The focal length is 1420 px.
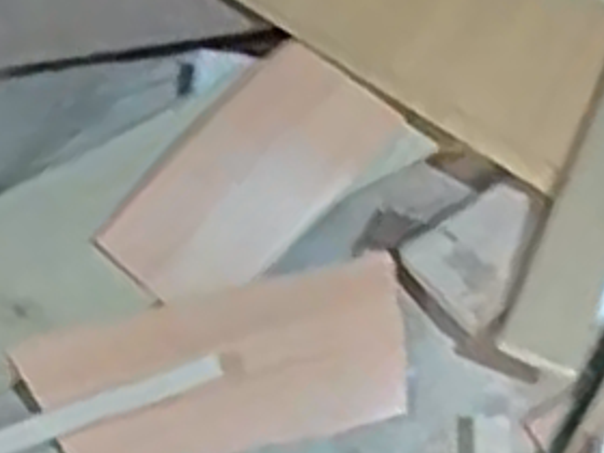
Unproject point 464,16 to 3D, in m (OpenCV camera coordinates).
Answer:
(0.086, -0.111, 0.763)

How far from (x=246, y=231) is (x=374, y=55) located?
125 millimetres

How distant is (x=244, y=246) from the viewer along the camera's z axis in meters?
0.707

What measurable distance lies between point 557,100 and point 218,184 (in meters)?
0.187

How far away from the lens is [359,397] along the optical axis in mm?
688

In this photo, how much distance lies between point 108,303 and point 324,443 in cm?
12.6

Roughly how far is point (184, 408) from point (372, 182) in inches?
6.30

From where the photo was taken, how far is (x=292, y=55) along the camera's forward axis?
73.2cm

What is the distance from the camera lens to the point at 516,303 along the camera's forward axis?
2.327 ft

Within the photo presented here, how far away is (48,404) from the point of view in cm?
66.8

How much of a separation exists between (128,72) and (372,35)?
5.16 inches

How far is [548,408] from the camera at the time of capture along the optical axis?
2.299 feet

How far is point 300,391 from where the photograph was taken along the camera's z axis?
2.254 feet

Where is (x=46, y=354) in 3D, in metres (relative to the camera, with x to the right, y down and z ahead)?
(-0.124, 0.062, 0.680)

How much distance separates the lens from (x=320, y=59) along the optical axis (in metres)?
0.731

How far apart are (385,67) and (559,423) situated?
0.209 metres

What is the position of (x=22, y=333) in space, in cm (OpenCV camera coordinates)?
(-13.6, 5.2, 68.1)

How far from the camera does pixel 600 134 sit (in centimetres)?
73.9
